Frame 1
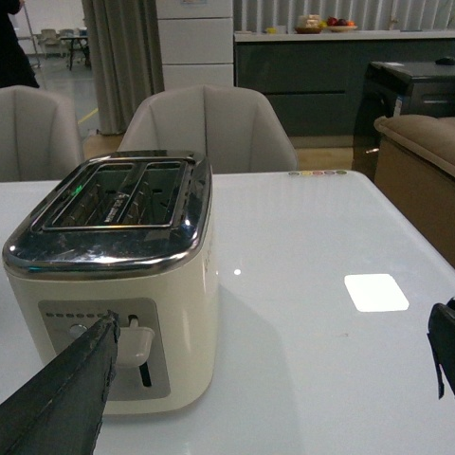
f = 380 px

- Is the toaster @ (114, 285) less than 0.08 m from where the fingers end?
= Nope.
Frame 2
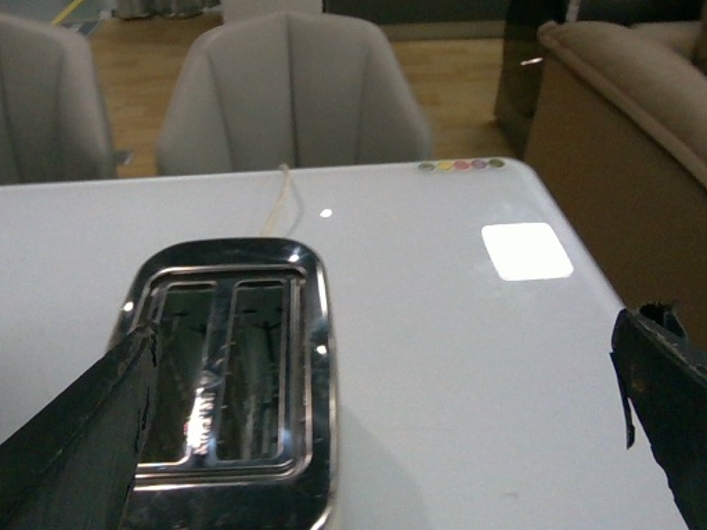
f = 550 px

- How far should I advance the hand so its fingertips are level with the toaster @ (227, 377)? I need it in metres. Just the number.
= 0.18
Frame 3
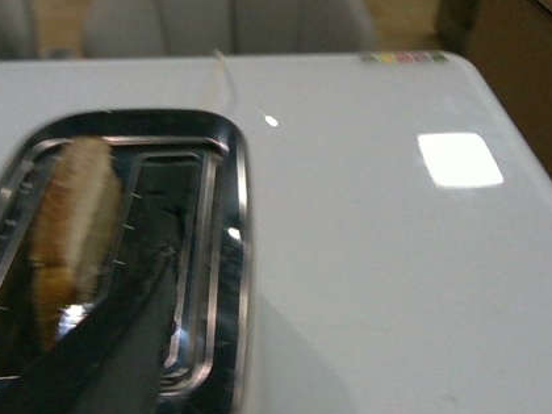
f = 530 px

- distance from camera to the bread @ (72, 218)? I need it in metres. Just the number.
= 0.25
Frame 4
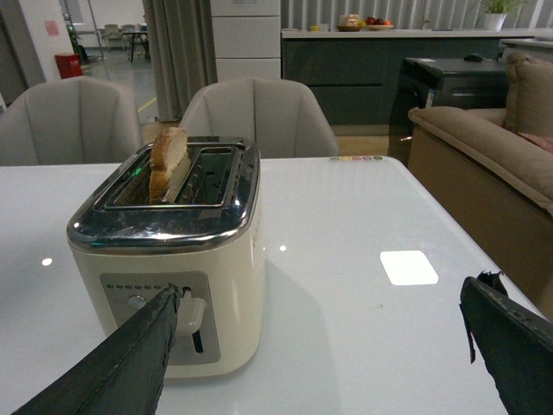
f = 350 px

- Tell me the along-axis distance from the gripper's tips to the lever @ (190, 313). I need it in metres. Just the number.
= 0.10
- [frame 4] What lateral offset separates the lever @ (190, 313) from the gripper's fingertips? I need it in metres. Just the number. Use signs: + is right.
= -0.07
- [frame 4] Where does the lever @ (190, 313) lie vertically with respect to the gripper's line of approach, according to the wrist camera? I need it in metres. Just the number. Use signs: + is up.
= -0.12
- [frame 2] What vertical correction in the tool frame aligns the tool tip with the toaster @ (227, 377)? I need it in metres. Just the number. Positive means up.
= -0.21
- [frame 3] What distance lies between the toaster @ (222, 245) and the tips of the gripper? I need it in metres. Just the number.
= 0.19
